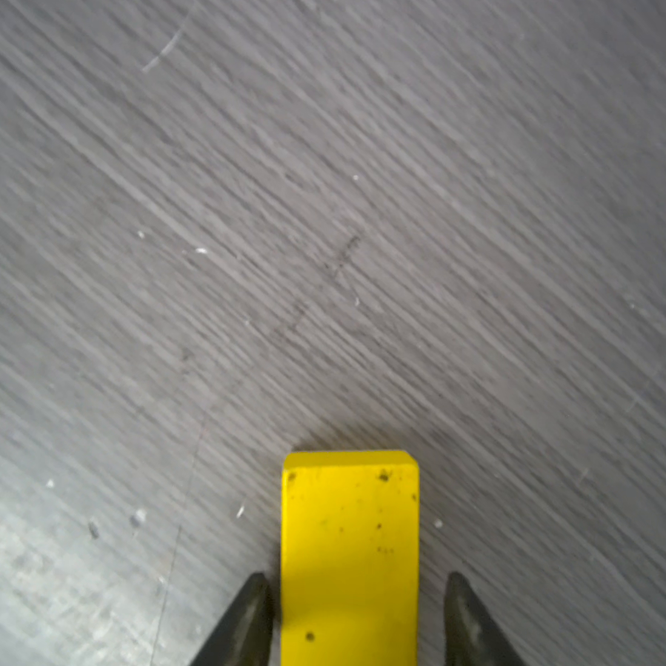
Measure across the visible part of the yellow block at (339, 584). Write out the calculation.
Actual span: about 2.6 cm
Opposite edges: (281, 584), (417, 586)
Apparent span = sqrt((417 - 281)^2 + (586 - 584)^2) = 136 px
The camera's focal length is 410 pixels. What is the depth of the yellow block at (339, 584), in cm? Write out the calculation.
Depth = focal length * actual span / apparent span = 410 * 2.6 / 136 = 7.8 cm
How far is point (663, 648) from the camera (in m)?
0.107
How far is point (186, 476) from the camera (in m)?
0.097
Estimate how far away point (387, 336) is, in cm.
10.2
